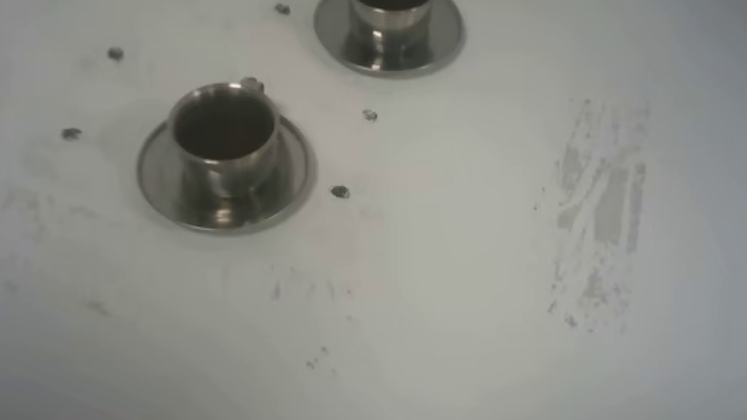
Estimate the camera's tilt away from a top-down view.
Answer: 40 deg
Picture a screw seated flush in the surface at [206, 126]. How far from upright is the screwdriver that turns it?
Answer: 36 deg
